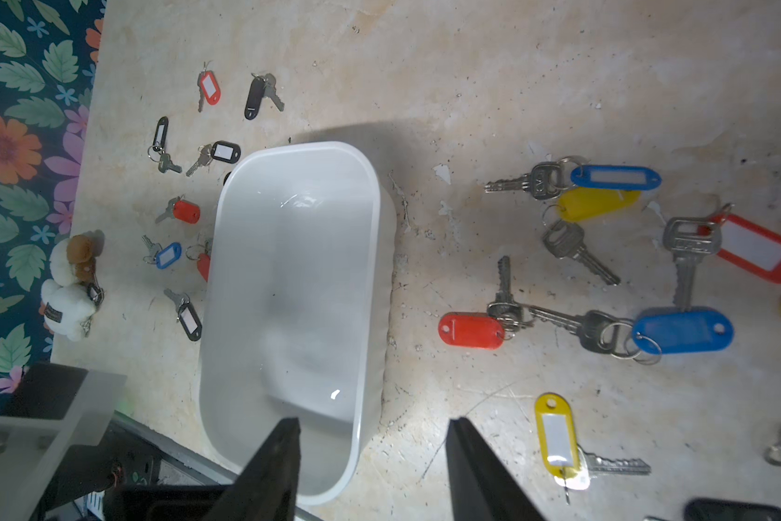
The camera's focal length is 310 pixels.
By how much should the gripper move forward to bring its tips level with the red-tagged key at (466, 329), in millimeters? about 130 millimeters
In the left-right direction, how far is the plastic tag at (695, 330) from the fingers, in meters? right 0.196 meters
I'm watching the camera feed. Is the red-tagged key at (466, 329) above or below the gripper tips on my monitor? above
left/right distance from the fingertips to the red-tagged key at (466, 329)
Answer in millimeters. right 80 millimeters
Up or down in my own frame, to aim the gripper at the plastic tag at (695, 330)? down
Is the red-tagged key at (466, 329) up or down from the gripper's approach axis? down
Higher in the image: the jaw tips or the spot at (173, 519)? the jaw tips
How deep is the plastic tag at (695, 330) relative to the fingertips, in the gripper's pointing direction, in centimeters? about 8.5 centimeters
